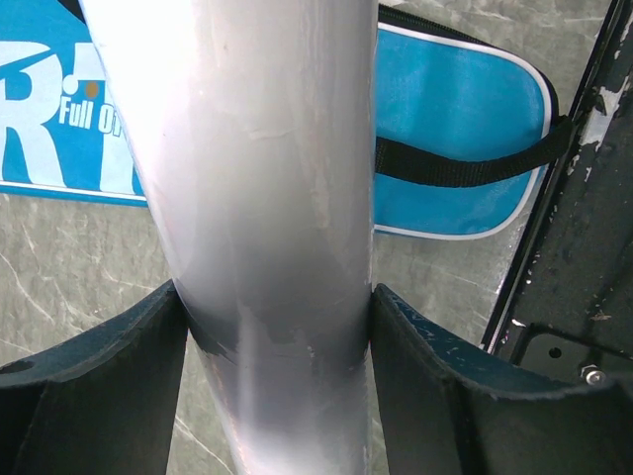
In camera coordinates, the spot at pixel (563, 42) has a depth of 9 in.
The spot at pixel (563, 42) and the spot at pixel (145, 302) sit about 10 in from each other.
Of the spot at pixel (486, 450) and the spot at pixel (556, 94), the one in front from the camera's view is the spot at pixel (486, 450).
